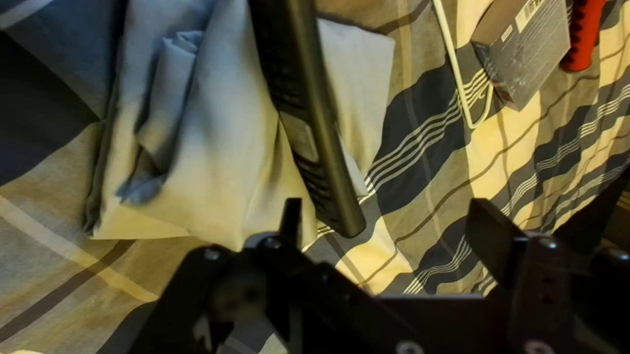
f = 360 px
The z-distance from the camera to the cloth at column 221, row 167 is 216 mm.
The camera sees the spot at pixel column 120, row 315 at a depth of 286 mm.
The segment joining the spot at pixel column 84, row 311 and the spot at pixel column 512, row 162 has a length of 594 mm.
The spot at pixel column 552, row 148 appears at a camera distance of 655 mm.
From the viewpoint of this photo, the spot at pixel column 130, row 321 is 295 mm away.
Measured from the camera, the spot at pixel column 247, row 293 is 115 mm away.
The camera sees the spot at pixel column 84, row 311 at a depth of 265 mm.
